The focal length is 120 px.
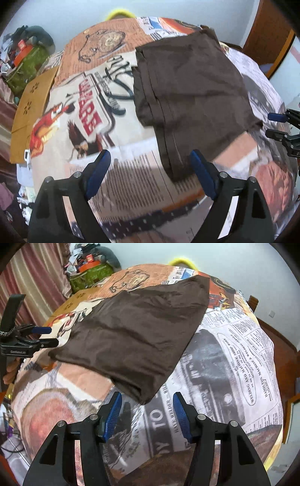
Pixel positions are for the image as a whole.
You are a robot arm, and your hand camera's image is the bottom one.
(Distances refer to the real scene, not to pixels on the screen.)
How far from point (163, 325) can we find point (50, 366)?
23.1 centimetres

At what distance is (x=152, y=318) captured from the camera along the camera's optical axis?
0.685 ft

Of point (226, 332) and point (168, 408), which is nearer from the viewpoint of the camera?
point (168, 408)

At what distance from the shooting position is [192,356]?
171mm

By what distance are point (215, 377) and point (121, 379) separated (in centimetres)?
13.6

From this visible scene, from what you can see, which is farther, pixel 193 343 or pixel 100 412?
pixel 193 343

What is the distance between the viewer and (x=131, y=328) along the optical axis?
8.30 inches

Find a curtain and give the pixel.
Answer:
(31, 289)

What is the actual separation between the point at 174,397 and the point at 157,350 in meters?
0.10

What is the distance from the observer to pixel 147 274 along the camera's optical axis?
47.2cm

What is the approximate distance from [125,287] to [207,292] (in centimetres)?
43.8

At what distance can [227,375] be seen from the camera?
13.9cm

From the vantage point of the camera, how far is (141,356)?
0.18 m

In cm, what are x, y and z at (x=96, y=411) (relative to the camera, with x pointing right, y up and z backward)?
(-6.4, -5.6, -12.9)

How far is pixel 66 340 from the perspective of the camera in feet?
0.74

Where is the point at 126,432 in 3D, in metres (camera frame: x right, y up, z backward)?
(-0.024, -0.076, -0.118)

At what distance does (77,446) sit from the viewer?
96mm
